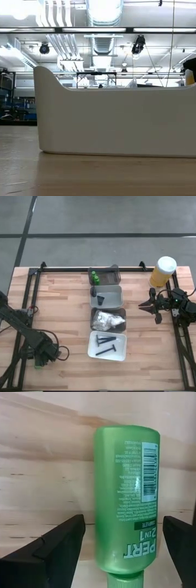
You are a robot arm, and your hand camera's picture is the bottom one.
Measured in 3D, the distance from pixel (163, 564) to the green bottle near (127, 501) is 0.074 m.
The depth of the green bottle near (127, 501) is 0.093 m.
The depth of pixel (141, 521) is 0.095 m.
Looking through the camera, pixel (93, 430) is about 0.106 m away.
